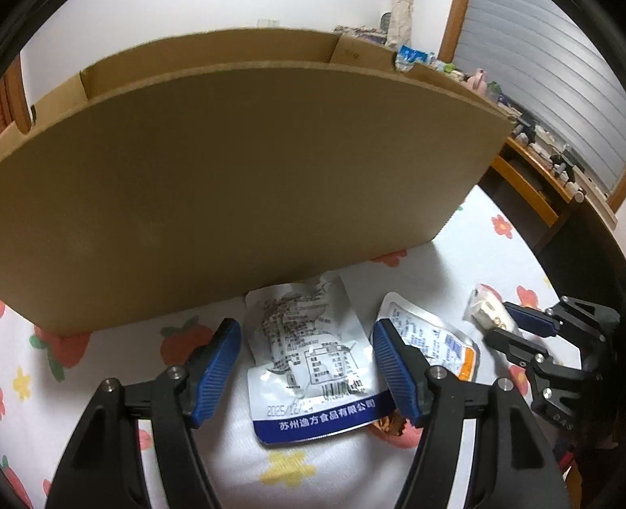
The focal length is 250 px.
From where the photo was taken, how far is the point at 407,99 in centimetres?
6.4

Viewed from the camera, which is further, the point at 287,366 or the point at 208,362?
the point at 287,366

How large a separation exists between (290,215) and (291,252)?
0.091 feet

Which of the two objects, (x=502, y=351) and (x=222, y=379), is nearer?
(x=222, y=379)

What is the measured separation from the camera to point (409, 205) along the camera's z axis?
0.124m

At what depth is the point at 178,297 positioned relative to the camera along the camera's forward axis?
0.113 metres

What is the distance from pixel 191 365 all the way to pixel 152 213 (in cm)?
5.5

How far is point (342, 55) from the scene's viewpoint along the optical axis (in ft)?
0.689

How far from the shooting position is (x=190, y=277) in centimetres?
10.3

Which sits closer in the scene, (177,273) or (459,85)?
(177,273)

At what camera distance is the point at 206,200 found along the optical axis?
0.071 m

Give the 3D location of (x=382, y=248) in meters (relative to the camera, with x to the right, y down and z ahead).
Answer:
(0.046, -0.004, 0.160)

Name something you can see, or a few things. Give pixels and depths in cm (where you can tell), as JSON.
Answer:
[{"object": "cardboard box", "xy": [229, 172], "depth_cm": 6.6}, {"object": "blue band", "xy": [324, 419]}]

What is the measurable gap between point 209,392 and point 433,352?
11.7 centimetres

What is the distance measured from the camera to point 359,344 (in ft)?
0.380

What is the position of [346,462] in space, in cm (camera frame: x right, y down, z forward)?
(1.8, 10.7, 9.3)

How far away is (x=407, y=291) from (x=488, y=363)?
0.087 m

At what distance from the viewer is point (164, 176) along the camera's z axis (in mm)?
57
